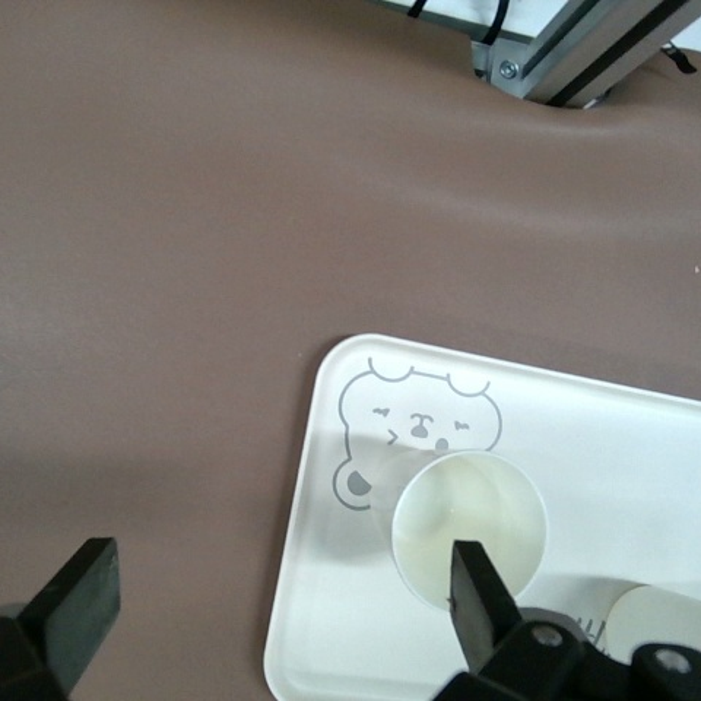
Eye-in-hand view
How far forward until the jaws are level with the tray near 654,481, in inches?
8
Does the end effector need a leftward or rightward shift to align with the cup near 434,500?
right
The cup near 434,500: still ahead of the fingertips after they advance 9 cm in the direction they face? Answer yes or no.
yes
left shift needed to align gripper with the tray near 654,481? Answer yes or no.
no
